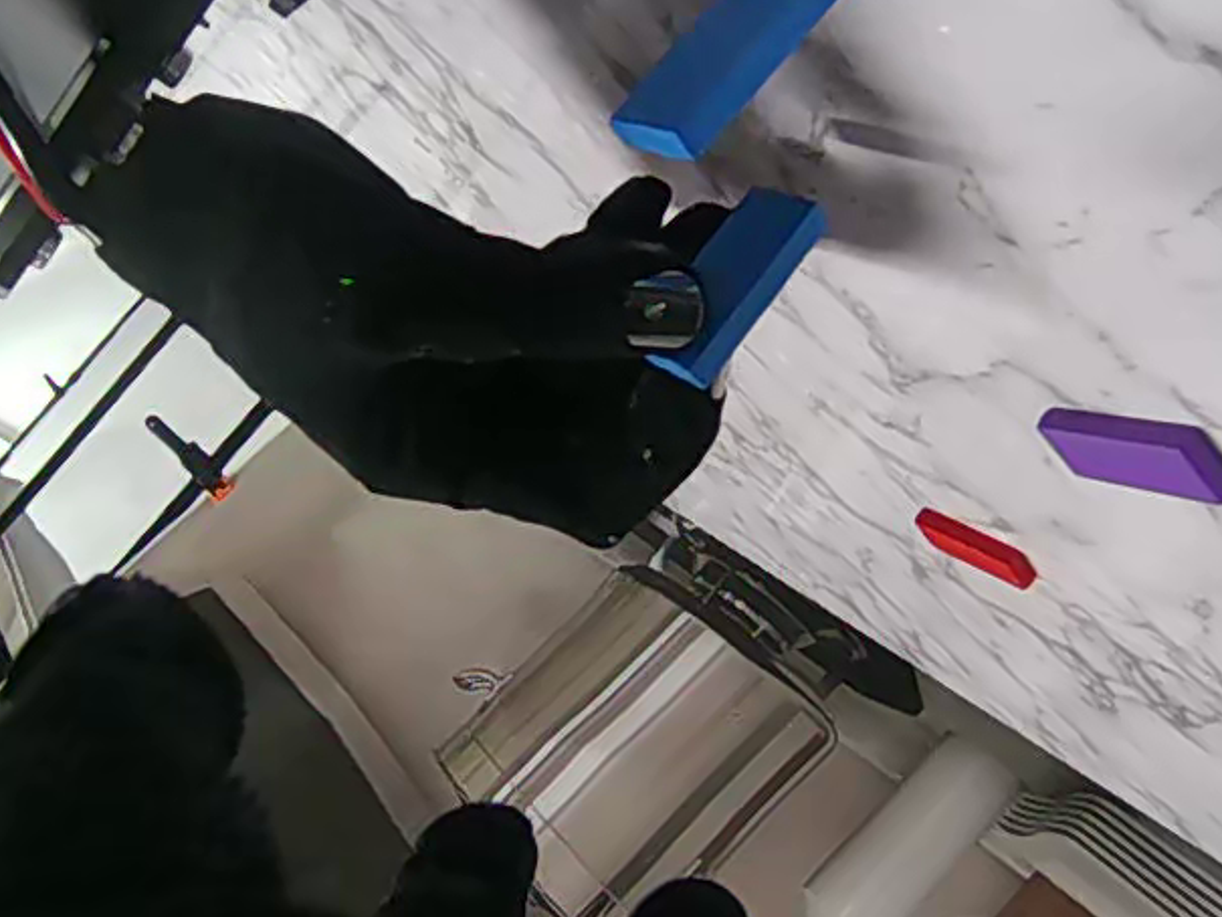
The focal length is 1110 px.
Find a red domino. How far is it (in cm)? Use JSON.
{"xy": [988, 554], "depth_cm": 39.3}
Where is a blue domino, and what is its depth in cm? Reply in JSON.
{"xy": [701, 83], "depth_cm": 18.5}
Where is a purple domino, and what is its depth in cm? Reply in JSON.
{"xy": [1132, 453], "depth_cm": 25.0}
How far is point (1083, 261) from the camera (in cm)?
21.2
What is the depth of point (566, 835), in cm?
83.8
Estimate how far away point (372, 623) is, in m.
1.06
